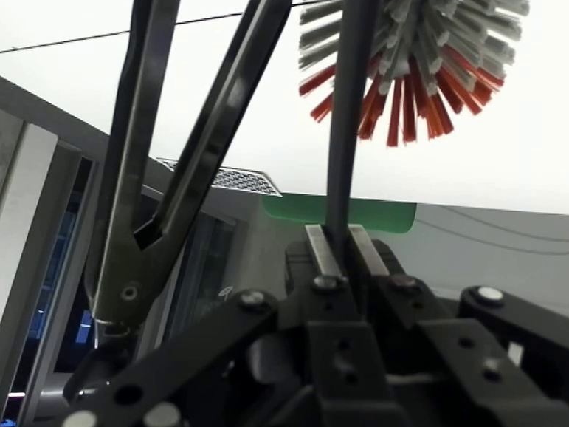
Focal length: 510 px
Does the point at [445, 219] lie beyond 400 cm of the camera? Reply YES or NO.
NO

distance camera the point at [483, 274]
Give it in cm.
190.3

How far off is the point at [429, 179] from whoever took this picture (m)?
1.029

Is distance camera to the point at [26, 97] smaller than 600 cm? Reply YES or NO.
YES

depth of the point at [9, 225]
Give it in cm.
390.9

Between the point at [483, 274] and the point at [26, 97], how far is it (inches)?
122.1

